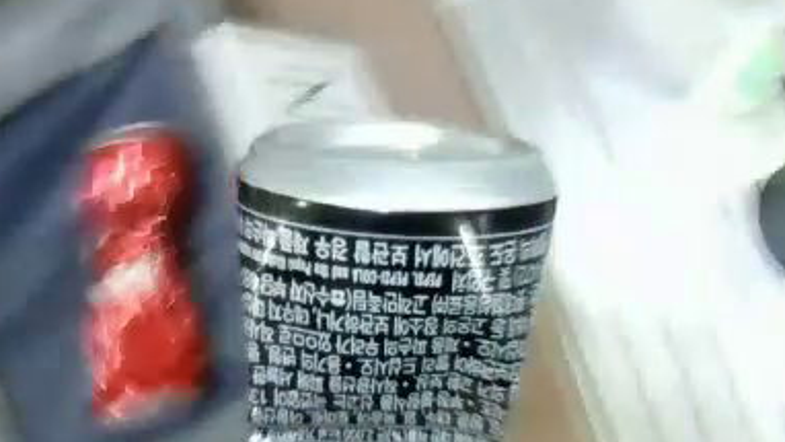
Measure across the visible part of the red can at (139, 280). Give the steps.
Physical size ≈ 14.8 cm
Opposite edges: (124, 127), (152, 410)
Size in the image = √((152 − 124)² + (410 − 127)²) = 284 px
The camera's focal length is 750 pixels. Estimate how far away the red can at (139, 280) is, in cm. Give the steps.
Depth = focal length × physical size ÷ size in the image = 750 × 14.8 ÷ 284 = 39.1 cm
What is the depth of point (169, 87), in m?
0.38
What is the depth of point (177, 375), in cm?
35.9
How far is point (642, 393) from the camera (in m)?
0.47
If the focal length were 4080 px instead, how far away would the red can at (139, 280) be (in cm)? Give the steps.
Depth = focal length × physical size ÷ size in the image = 4080 × 14.8 ÷ 284 = 212.6 cm
